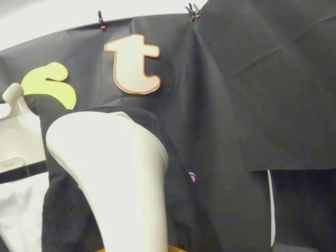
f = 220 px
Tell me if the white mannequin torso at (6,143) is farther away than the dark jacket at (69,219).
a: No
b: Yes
b: Yes

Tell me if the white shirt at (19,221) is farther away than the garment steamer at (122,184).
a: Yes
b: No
a: Yes

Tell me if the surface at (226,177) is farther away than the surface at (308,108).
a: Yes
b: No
a: Yes

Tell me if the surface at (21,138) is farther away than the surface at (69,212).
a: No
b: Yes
b: Yes

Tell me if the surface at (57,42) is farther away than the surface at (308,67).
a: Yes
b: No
a: Yes

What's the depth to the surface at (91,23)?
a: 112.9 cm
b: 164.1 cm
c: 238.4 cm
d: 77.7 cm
d: 77.7 cm

